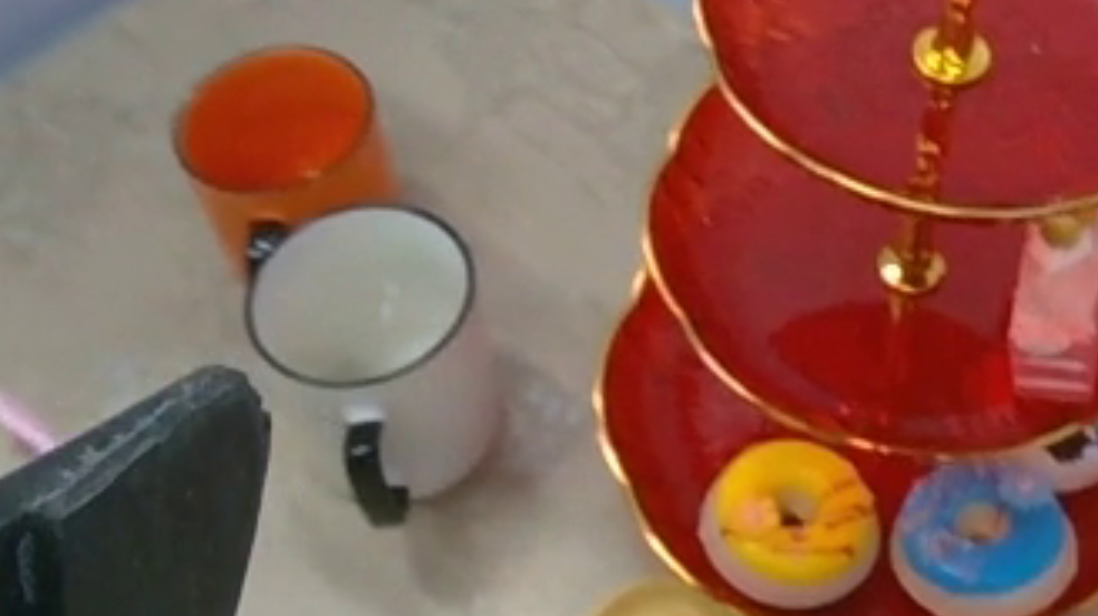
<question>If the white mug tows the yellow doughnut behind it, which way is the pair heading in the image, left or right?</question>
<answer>left</answer>
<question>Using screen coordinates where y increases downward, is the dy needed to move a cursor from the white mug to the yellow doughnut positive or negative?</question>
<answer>positive</answer>
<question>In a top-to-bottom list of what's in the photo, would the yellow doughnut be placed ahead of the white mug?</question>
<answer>no</answer>
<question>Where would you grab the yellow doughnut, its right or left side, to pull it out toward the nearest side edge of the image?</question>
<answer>right</answer>
